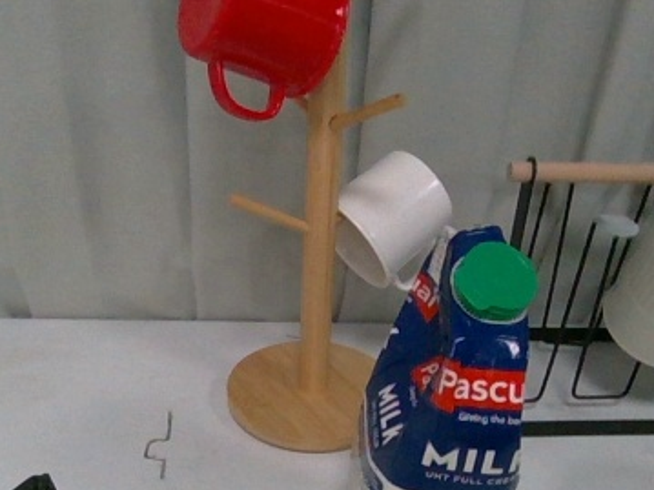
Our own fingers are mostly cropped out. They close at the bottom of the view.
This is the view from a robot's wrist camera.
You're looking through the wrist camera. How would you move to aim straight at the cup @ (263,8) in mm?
15 mm left, 28 mm up

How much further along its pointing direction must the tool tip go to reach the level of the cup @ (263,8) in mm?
310 mm

